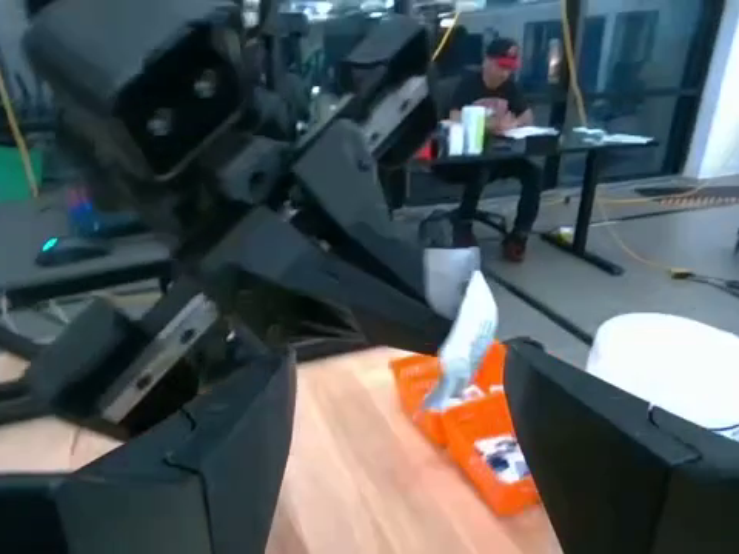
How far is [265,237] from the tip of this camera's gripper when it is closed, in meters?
0.063

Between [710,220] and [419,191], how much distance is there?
2234mm

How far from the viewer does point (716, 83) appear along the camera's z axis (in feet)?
13.759

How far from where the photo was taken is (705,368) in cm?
33.6

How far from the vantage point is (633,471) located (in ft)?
0.212

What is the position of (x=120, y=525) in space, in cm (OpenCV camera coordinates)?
(-2.1, 2.1, 4.1)

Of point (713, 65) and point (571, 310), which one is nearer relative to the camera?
point (571, 310)

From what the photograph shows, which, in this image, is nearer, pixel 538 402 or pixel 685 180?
pixel 538 402

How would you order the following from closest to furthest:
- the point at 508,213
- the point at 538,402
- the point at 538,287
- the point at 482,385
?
the point at 538,402
the point at 482,385
the point at 538,287
the point at 508,213

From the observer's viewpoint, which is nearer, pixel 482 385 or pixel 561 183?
pixel 482 385

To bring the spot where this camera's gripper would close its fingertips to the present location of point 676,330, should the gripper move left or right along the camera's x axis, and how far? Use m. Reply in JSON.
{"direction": "right", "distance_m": 0.226}

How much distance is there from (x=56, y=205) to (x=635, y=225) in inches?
145.81

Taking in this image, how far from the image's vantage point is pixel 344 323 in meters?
0.159

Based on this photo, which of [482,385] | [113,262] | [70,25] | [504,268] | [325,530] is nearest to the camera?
[70,25]

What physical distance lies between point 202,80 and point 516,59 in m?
3.285

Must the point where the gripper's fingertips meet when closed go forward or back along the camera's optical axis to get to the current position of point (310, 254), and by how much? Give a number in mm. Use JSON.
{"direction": "forward", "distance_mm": 41}

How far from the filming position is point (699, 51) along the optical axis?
4.167m

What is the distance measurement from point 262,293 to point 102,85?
0.069m

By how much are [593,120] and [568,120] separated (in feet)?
1.409

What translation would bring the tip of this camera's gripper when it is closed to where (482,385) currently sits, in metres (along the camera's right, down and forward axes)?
(0.140, 0.124, 0.549)

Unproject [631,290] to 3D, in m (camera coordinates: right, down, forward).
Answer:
(1.456, 0.072, 2.785)

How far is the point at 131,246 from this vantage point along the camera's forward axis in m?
0.935

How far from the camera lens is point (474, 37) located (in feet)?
11.687

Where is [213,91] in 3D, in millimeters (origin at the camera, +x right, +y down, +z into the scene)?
(-46, -55, 146)

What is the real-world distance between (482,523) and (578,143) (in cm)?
257.7

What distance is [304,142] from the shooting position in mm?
168

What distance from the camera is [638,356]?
1.166 ft
